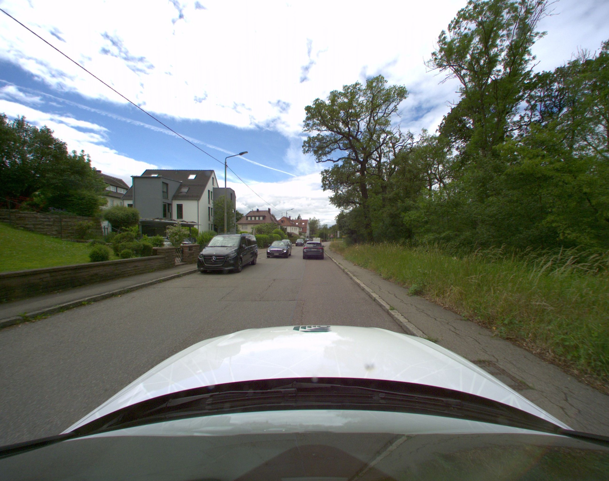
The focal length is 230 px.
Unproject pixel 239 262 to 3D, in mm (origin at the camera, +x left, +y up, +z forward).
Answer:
(3267, -1101, 10797)

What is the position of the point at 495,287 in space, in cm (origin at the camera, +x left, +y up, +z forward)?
(-332, -86, 407)

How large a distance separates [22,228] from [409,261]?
15.6m

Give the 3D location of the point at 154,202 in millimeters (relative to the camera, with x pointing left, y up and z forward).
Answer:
(21936, 5163, 32375)

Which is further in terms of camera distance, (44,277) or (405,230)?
(405,230)

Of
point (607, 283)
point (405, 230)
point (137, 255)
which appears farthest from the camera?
point (405, 230)

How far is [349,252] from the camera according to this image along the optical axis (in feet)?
60.2

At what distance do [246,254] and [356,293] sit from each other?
705cm

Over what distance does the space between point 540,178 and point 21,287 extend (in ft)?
52.5

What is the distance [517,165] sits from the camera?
26.3 ft

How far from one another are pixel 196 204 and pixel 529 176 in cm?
3744

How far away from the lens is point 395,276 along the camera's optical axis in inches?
324

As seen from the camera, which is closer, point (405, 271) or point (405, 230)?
point (405, 271)

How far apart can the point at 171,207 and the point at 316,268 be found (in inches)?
1266

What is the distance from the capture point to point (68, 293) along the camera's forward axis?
606cm

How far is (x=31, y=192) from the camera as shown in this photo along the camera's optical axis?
1262 centimetres

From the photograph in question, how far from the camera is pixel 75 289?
643cm

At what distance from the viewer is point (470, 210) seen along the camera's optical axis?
1183 cm

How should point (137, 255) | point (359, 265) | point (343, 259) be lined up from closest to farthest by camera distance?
point (137, 255)
point (359, 265)
point (343, 259)

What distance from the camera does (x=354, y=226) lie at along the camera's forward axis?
27.3m

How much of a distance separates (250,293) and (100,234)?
1282 cm

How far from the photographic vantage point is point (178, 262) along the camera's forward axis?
12492 millimetres

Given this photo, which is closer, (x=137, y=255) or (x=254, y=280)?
(x=254, y=280)
